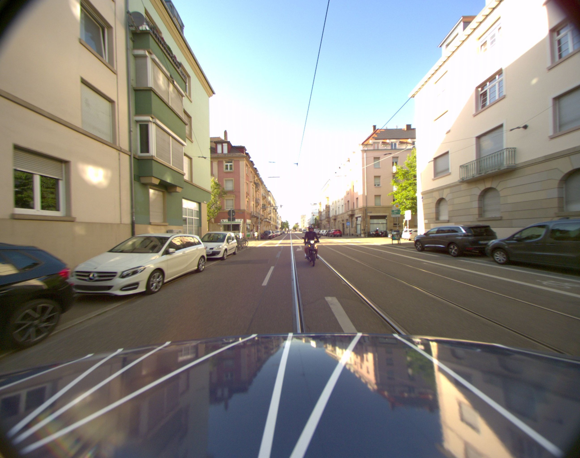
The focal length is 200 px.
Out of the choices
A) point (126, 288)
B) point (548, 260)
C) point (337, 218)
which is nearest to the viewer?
point (126, 288)

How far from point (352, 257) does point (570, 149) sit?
33.9 feet

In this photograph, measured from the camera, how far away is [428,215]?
1822 centimetres

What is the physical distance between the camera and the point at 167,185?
11.9m

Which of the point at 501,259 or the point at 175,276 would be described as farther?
the point at 501,259

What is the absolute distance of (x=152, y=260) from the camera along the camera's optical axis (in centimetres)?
551

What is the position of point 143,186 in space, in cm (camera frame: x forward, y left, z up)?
(1055, 762, 233)

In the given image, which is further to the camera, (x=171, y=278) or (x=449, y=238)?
(x=449, y=238)

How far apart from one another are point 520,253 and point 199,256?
39.4ft

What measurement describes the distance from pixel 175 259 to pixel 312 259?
525cm

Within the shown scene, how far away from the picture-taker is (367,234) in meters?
34.5

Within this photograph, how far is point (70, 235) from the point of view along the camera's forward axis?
23.1 feet

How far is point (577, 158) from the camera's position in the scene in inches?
343

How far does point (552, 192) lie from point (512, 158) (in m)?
2.73

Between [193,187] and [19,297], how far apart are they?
14574mm

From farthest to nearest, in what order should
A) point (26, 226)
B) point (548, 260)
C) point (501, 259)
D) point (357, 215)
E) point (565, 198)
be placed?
point (357, 215)
point (565, 198)
point (501, 259)
point (548, 260)
point (26, 226)

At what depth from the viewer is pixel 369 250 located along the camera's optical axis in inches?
552

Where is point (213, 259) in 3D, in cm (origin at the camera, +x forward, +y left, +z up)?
(1067, 406, -146)

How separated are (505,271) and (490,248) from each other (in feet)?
5.86

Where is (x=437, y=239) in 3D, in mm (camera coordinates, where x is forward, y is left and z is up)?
(11878, -8548, -491)

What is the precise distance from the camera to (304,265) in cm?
912

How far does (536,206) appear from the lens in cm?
1020

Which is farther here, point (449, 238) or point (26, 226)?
point (449, 238)
